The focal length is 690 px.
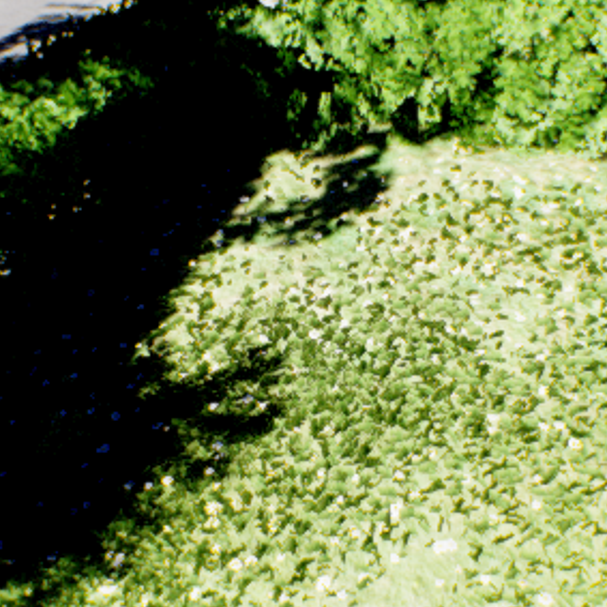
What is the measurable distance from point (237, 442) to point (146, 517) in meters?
0.80

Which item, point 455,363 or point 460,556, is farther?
point 455,363

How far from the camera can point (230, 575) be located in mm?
4079

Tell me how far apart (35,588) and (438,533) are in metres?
2.57

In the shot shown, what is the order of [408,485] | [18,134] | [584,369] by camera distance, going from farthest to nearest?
[18,134], [584,369], [408,485]

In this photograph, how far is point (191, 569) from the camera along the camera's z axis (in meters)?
4.22

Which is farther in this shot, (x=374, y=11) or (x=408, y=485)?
(x=374, y=11)

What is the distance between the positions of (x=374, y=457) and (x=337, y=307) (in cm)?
167

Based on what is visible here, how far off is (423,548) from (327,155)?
5.20 meters

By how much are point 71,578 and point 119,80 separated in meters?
4.85

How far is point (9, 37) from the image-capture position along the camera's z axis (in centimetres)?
1280

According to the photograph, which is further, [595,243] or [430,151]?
[430,151]

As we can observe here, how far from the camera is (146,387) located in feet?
18.4

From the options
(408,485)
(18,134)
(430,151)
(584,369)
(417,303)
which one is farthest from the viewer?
(430,151)

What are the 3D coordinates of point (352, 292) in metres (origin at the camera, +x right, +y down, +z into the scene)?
(0.44, -0.07, 5.96)

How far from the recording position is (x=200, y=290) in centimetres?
652

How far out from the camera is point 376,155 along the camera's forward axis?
7835 millimetres

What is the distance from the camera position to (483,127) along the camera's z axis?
7.67 m

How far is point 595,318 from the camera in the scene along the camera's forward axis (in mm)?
5126

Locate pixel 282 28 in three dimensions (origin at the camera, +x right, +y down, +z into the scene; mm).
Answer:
(-207, -2896, 7551)

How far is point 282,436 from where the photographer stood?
15.9 feet

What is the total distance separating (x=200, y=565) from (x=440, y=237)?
363 centimetres

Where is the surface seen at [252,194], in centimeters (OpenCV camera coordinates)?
(-55, -118, 774)
